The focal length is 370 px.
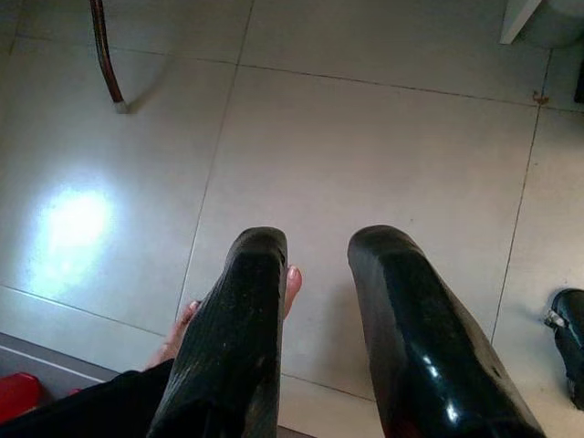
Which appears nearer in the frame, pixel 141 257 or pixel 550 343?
pixel 550 343

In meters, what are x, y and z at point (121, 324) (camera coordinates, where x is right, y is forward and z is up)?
(-0.353, 0.744, -0.217)

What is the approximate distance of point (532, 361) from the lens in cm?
60.3

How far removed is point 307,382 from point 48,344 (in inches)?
21.81

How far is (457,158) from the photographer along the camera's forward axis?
64.4cm

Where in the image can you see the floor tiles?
(365, 137)

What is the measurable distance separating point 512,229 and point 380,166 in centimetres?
24.6

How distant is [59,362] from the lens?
758mm

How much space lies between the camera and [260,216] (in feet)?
2.31

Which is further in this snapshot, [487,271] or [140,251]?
[140,251]

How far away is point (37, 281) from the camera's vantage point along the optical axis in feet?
2.59

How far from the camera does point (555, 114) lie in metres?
0.62

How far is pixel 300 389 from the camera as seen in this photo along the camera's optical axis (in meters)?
0.67

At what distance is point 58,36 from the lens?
86.2 centimetres

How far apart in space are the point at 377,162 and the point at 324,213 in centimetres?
13.2

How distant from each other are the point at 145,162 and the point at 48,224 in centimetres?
26.4

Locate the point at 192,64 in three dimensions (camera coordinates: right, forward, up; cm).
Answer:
(-21.6, 76.6, 32.0)
